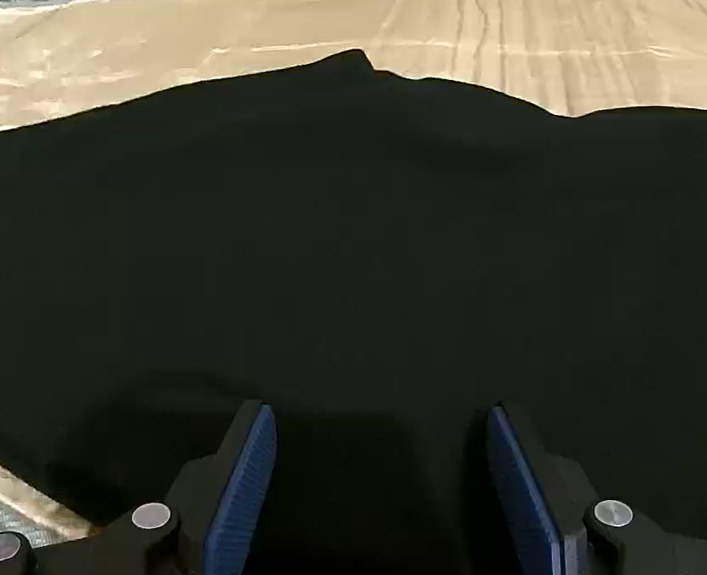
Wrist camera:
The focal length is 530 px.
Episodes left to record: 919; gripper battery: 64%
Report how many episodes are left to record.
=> There are 919 episodes left to record.
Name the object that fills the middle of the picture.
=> A black cloth
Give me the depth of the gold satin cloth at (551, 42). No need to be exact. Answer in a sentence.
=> The gold satin cloth at (551, 42) is at a depth of 27 cm.
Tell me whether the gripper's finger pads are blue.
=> Yes, they are blue.
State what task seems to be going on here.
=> Handling fabric, possibly to fold it
